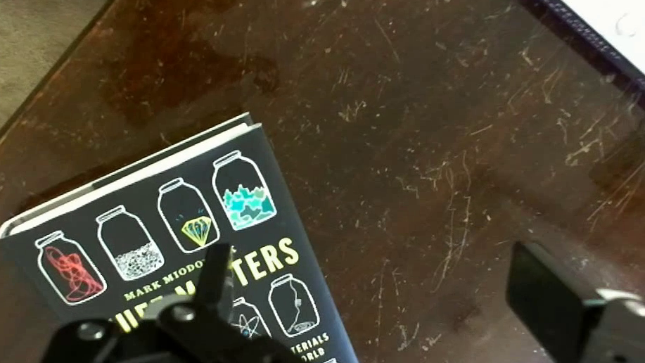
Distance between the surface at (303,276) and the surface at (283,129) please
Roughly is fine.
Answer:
~0.09 m
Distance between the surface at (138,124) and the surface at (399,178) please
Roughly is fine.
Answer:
~0.16 m
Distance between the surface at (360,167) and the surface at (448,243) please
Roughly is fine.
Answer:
~0.10 m
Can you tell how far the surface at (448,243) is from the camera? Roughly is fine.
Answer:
~0.37 m
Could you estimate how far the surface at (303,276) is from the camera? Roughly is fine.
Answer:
~0.31 m
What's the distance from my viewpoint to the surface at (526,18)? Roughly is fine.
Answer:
~0.32 m
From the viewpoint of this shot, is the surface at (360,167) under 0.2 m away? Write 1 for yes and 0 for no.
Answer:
0
